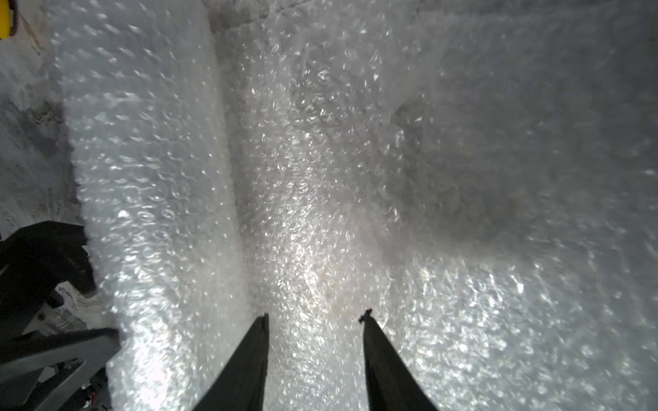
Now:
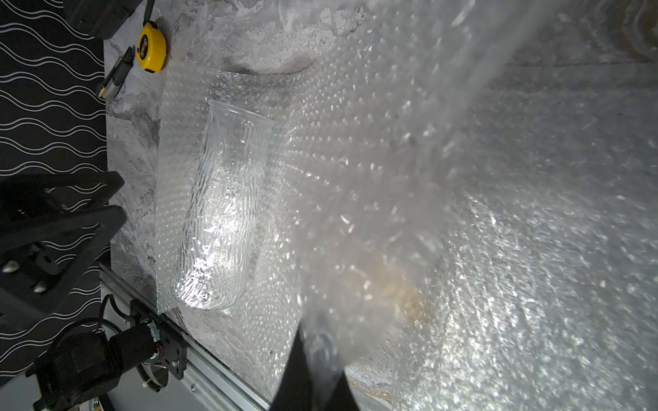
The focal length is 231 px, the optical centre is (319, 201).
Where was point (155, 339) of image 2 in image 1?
[85, 386]
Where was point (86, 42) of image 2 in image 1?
out of view
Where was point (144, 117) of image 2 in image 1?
[9, 107]
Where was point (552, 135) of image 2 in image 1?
[553, 78]
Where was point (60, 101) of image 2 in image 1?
out of view
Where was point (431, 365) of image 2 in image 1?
hidden
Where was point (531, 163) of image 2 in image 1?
[522, 124]
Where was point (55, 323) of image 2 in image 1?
out of view
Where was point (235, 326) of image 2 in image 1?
hidden
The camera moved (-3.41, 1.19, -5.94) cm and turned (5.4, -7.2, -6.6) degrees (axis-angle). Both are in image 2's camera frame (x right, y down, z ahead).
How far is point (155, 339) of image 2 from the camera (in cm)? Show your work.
In image 1: (85, 386)
Lens distortion: small, but non-square pixels can throw off triangulation
Depth ≈ 42.2 cm
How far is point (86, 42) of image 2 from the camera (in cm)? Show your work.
In image 1: out of view, so can't triangulate
Depth ≈ 52.4 cm
